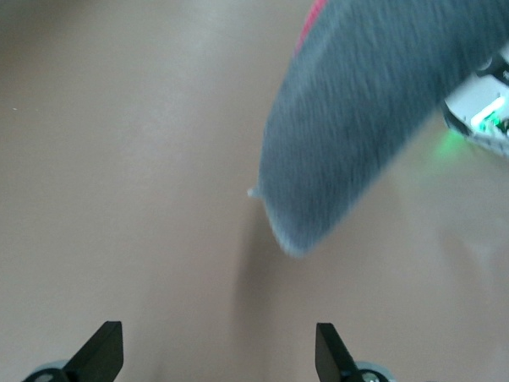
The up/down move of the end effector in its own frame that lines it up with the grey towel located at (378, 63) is 0.130m up.
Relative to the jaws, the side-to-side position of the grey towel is 0.075m to the right.
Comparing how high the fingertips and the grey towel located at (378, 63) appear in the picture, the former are lower.
